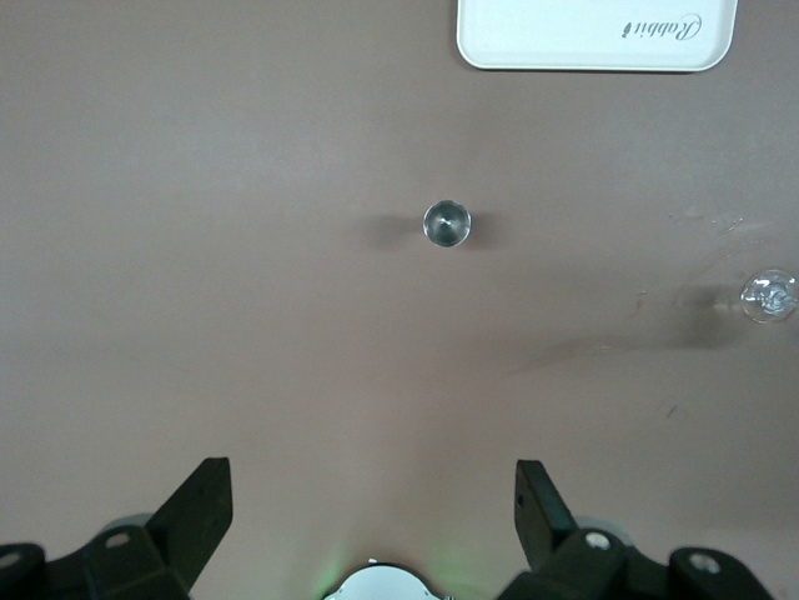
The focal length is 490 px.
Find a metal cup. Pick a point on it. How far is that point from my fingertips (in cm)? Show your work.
Where the fingertips would meet: pixel (372, 488), depth ≈ 16.4 cm
Metal cup: pixel (447, 221), depth ≈ 50.5 cm
Ahead = object depth - fingertip depth = 50.5 - 16.4 = 34.1 cm
Right of the fingertips ≈ 5.6 cm
Down from the fingertips ≈ -14.9 cm
Total distance = sqrt(ahead^2 + right^2 + down^2) = sqrt(34.1^2 + 5.6^2 + (-14.9)^2) = 37.6 cm
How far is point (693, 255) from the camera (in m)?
0.600
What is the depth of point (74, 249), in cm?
63.0
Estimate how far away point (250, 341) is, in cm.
64.7
